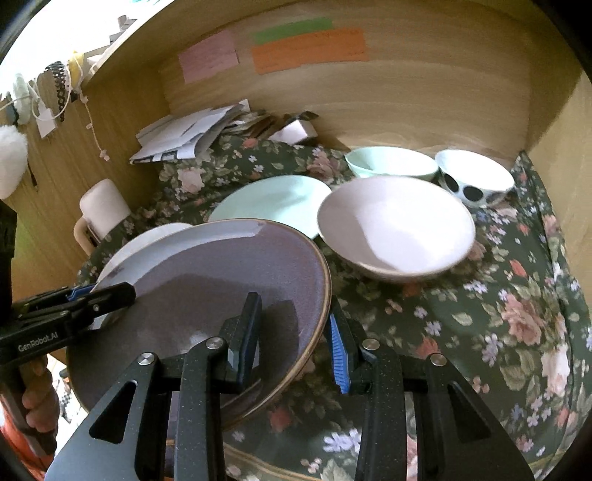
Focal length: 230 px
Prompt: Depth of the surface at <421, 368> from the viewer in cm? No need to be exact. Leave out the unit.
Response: 6

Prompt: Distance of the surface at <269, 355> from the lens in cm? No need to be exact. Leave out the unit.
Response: 10

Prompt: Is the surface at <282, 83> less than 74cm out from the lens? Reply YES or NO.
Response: YES

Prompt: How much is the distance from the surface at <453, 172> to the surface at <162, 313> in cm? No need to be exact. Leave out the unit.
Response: 44

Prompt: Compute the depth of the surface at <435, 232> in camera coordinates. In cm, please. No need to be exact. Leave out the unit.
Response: 21

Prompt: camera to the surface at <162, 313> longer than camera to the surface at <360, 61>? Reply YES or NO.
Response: NO

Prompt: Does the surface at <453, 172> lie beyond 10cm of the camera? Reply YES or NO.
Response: YES

